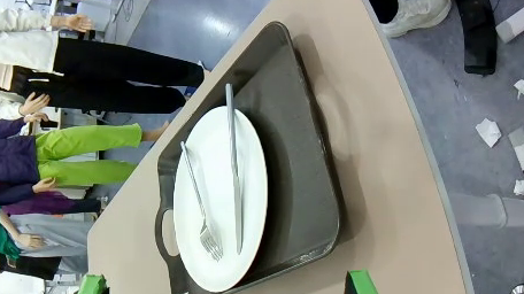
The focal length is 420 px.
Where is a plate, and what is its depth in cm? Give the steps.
Location: (208, 151)
Opposite edges: (220, 107), (220, 291)
Size in the image = 291 - 107 = 184 px
Actual size ≈ 25.8 cm
Depth = focal length × actual size / size in the image = 420 × 25.8 / 184 = 58.9 cm
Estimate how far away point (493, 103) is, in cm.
108.7
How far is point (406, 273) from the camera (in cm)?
33.5
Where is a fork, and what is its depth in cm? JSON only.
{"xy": [212, 246], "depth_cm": 59.0}
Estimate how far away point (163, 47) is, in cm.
323.4
